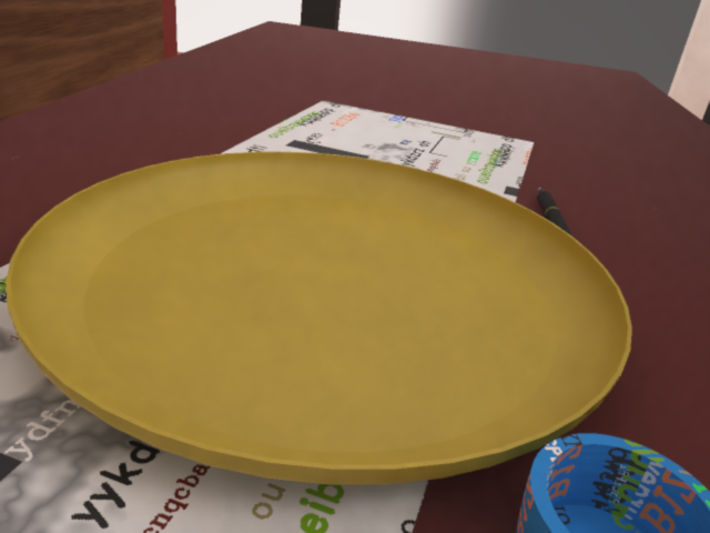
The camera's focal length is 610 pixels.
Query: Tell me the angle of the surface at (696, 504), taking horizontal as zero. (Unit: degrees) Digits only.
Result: 88
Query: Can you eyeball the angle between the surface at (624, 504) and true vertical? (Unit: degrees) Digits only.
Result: 6
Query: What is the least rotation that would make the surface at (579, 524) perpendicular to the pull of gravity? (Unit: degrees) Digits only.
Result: 0
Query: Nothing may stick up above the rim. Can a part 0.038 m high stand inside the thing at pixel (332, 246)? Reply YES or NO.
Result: NO.
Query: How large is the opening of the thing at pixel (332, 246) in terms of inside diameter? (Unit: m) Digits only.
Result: 0.275
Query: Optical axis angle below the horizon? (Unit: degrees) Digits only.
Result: 29
